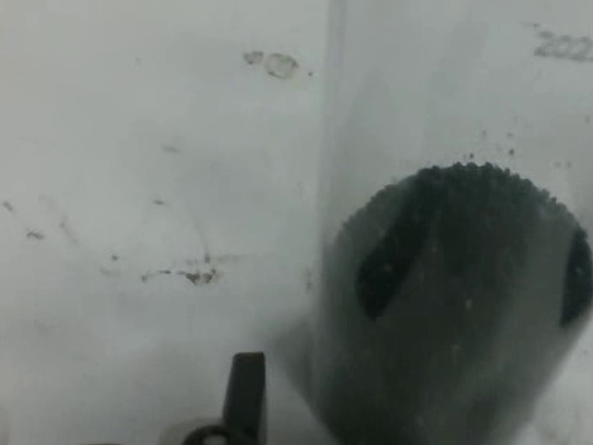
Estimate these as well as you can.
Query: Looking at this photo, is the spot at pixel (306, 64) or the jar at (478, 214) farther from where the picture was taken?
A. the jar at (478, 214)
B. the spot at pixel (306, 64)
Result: B
